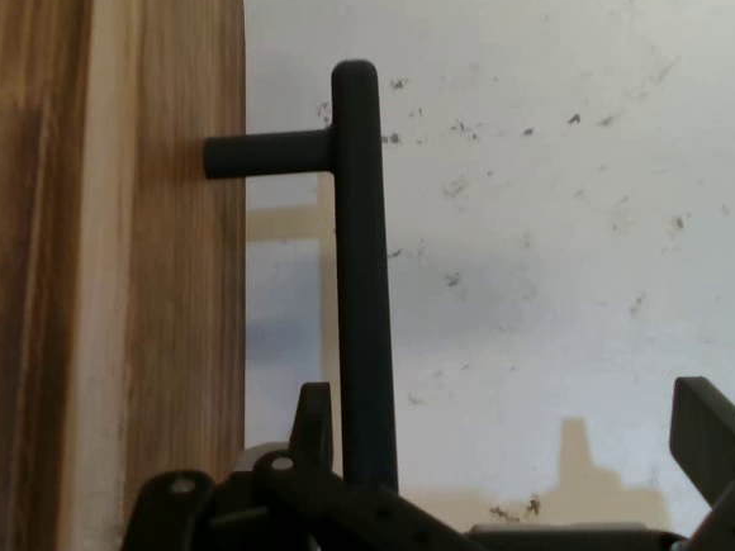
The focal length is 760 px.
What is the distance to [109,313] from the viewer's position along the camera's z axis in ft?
0.563

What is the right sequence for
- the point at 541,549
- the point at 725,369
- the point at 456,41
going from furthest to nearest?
the point at 456,41, the point at 725,369, the point at 541,549

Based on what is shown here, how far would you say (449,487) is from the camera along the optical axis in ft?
0.887

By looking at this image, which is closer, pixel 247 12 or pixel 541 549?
pixel 541 549

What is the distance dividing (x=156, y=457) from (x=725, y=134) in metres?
0.236

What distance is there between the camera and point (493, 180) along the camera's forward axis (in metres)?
0.301

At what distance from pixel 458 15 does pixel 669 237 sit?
126mm

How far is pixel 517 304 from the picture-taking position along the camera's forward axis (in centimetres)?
28.5

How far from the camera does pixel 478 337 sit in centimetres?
28.4

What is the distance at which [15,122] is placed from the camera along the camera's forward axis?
0.170 meters

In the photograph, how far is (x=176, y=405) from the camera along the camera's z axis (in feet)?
0.664

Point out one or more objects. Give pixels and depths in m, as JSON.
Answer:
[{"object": "handle bar", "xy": [360, 270], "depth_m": 0.218}]

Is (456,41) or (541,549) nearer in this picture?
(541,549)

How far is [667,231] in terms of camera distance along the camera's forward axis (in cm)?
28.6

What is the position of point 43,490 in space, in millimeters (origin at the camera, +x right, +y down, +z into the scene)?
(-65, 43, 154)

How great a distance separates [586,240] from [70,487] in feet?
0.662

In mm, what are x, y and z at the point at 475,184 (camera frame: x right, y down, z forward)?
(43, -36, 301)

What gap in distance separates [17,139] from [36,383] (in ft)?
0.177
